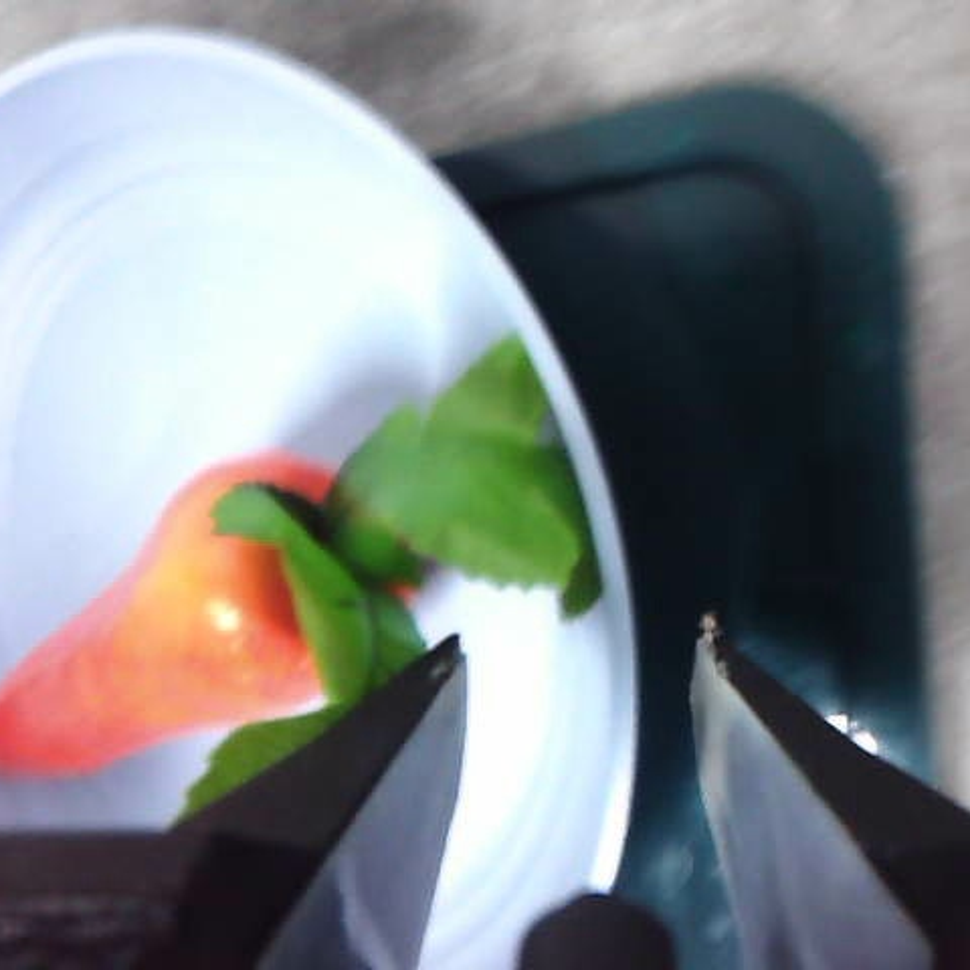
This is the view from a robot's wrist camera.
The alignment correction needed for the dark tray at pixel 702,241 in the gripper frame is 0.7 inches to the right and 2.2 inches up.
Before approaching the plate at pixel 195,263, the arm must first move 3.1 inches to the left and 1.8 inches up.
In this image, the depth of the dark tray at pixel 702,241 is roughly 5.7 inches.
Counting only the direction the gripper points, the plate at pixel 195,263 is ahead of the jaw tips by 3.3 inches.
